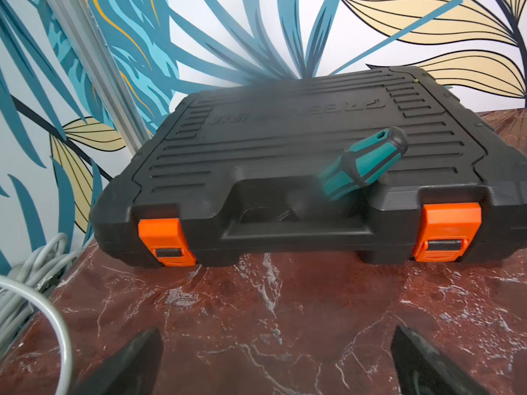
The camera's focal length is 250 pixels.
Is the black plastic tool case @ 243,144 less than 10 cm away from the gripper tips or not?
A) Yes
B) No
B

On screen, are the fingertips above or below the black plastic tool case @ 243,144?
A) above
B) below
B

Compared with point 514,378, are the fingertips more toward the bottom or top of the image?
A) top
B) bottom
A

